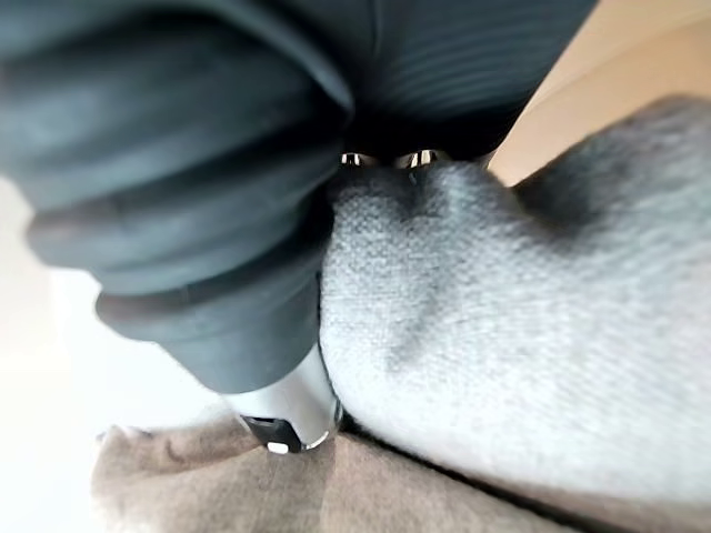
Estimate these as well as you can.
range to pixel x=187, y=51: 32 millimetres
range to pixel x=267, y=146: 43 millimetres
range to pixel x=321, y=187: 71 millimetres
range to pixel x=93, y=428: 121 millimetres
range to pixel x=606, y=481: 62 millimetres
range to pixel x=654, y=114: 60 millimetres
